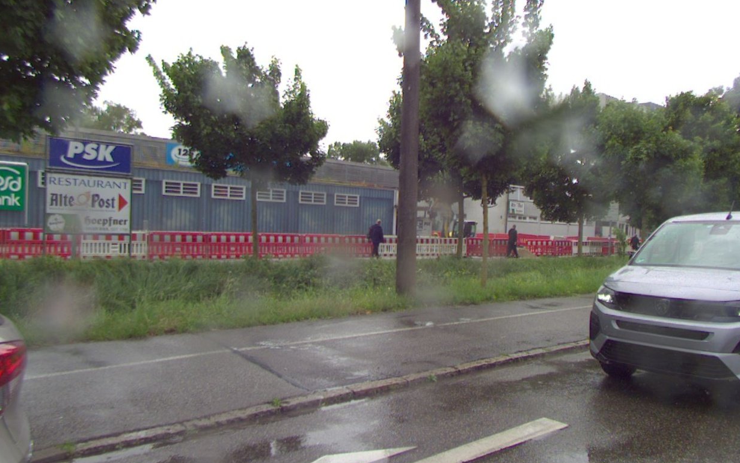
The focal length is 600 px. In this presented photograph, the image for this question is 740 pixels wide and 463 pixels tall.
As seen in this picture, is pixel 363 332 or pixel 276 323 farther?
pixel 276 323

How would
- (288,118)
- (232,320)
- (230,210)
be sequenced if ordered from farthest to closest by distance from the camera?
(230,210), (288,118), (232,320)

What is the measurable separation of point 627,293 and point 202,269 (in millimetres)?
12172

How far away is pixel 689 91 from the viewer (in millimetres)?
36888

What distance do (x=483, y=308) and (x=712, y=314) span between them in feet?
19.2

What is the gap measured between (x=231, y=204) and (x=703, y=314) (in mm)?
31462

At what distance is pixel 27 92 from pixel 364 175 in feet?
123

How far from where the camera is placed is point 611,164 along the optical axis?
19.4 meters

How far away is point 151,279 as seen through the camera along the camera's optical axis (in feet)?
48.5

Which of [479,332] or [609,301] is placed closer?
[609,301]

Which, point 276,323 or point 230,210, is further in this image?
point 230,210

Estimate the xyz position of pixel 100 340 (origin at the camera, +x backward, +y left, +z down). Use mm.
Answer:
(-7283, 3339, 1290)

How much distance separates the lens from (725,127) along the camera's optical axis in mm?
35562

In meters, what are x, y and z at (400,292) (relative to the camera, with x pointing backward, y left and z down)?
(-11.50, -0.57, 1.14)

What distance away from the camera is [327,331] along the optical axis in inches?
325

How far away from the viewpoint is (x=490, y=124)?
1292cm

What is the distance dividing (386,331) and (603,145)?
1396 centimetres

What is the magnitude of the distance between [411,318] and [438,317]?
1.60 ft

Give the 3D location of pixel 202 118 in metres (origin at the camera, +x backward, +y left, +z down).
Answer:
(-18.51, 5.23, -3.39)

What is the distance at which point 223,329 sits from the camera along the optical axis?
8.35 metres

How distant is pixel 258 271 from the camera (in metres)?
16.7

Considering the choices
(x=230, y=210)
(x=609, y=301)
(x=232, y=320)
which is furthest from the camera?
(x=230, y=210)

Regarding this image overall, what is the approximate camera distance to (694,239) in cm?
763
